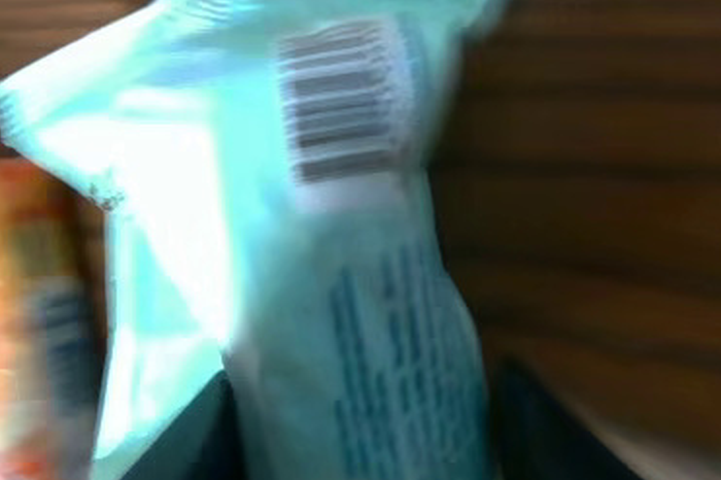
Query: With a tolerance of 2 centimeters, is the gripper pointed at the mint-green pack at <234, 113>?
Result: No
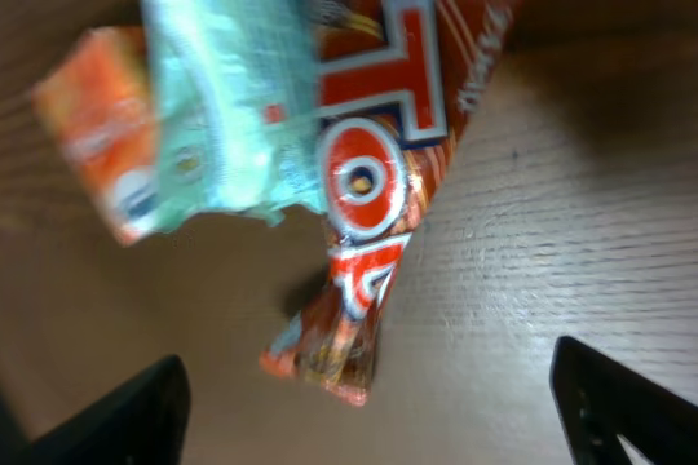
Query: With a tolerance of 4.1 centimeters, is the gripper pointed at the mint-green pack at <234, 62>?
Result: No
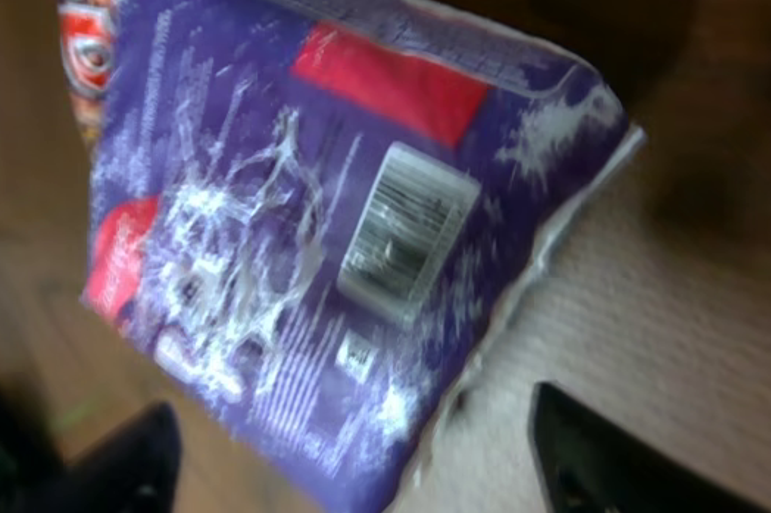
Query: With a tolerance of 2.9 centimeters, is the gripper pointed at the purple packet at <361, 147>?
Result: No
